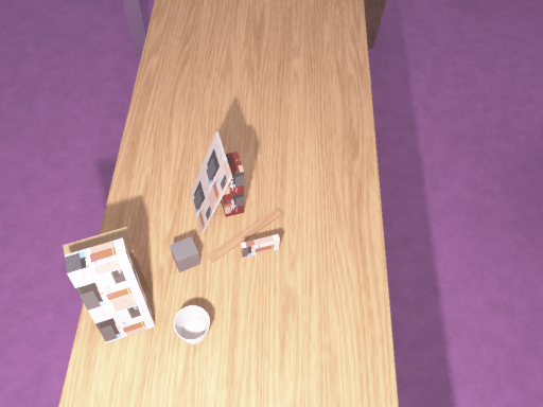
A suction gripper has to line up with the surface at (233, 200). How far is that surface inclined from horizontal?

90°

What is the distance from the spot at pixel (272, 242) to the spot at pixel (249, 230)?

7.8 cm

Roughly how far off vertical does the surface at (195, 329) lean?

90°

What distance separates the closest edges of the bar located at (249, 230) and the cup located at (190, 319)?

12.8 cm

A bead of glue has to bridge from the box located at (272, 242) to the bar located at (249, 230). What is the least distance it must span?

1.9 cm

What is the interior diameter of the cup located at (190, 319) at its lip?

6.6 cm

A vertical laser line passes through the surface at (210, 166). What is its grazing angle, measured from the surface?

20°

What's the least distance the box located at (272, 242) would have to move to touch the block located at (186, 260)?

9.0 cm

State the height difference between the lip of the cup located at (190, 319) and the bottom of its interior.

5.8 cm

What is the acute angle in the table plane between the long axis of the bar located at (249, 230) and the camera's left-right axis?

39°

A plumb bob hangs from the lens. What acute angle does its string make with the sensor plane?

59°

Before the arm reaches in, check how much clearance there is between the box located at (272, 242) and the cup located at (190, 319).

15.5 cm

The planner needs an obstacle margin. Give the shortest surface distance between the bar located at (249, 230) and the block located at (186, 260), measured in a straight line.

2.0 cm

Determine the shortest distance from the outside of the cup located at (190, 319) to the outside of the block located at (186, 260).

10.1 cm

